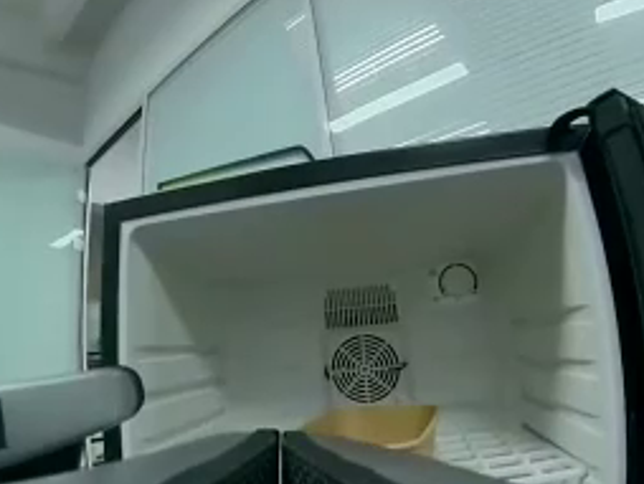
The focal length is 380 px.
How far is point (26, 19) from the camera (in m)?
2.39
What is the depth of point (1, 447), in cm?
10.9
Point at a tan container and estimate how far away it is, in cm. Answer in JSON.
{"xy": [379, 426], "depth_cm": 36.8}
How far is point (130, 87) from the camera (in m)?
2.07
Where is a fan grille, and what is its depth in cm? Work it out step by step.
Pixel: (368, 366)
Edge pixels: (328, 368), (401, 368)
Size in the image = 401 − 328 = 73 px
Physical size ≈ 8.7 cm
Distance from the camera = focal length × physical size / size in the image = 380 × 8.7 / 73 = 45.3 cm
